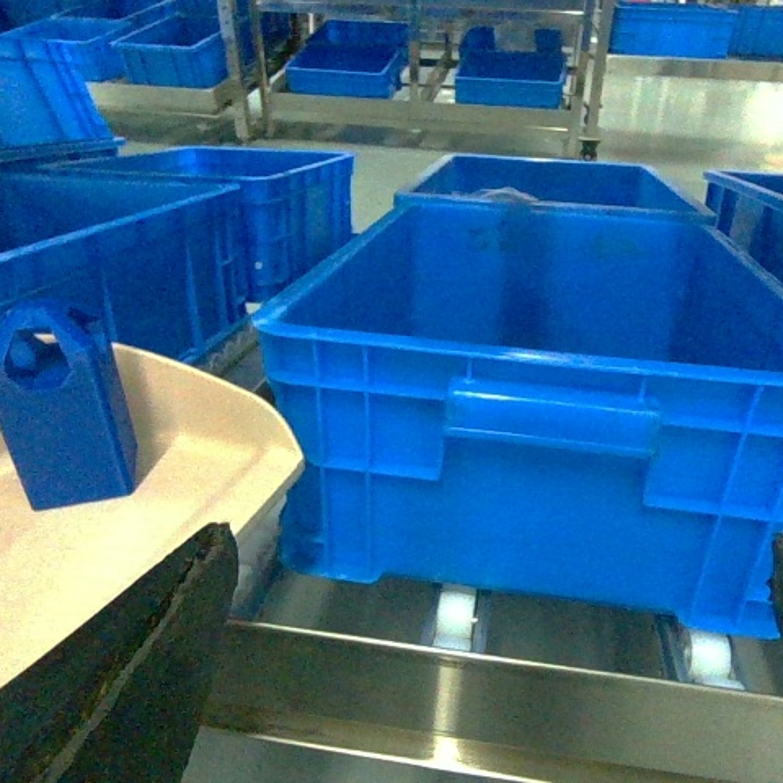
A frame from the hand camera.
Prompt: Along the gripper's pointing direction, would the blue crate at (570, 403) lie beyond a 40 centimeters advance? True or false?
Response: false

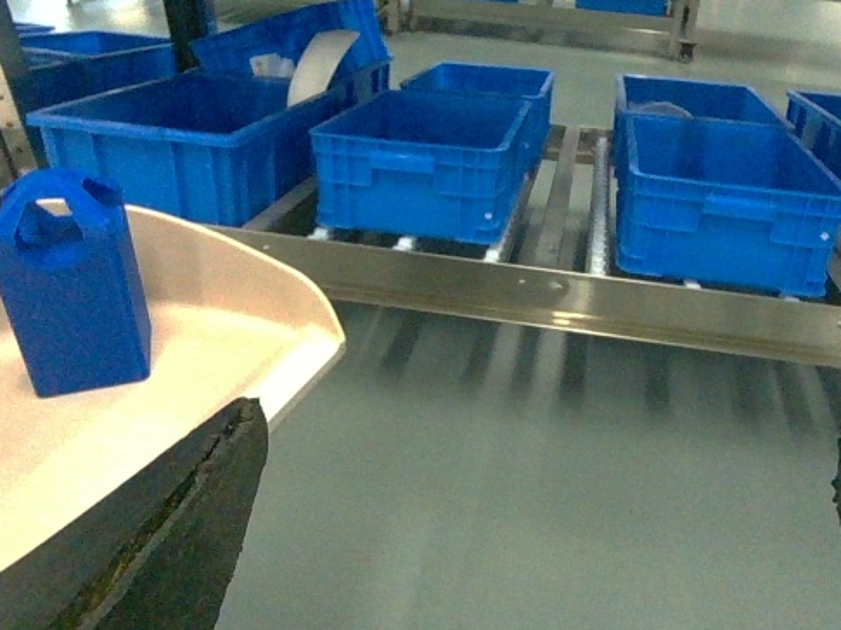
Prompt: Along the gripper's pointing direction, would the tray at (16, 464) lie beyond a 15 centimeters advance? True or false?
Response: false

